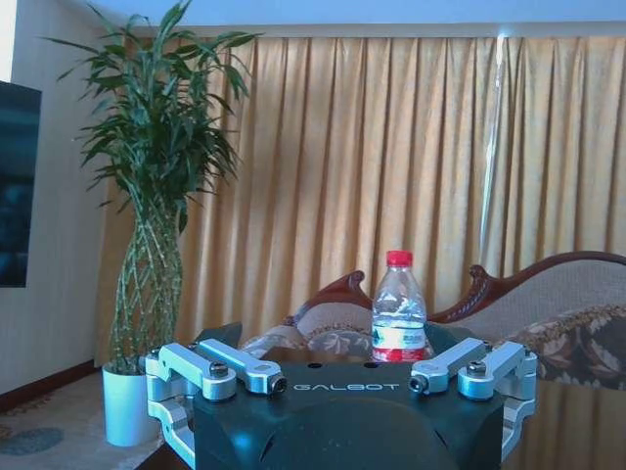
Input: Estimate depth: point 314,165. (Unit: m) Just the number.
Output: 2.49
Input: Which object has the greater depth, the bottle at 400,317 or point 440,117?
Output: point 440,117
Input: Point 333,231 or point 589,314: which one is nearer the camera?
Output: point 589,314
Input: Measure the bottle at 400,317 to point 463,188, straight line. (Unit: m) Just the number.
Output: 2.06
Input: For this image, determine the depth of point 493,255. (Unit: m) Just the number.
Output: 2.29
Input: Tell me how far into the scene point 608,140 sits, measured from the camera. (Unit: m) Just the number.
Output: 2.24
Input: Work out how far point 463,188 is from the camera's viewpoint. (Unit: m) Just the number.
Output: 2.31
